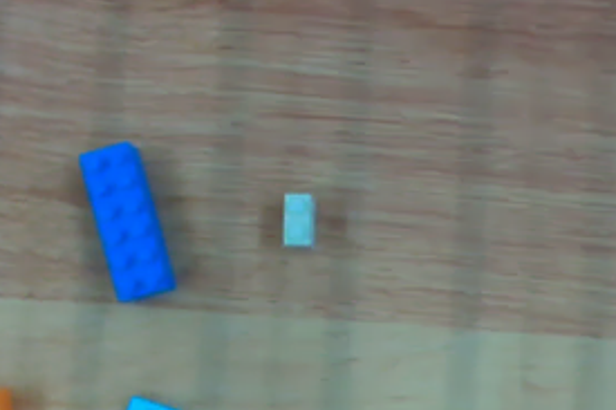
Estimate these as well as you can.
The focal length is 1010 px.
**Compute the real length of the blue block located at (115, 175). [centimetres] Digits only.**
4.8

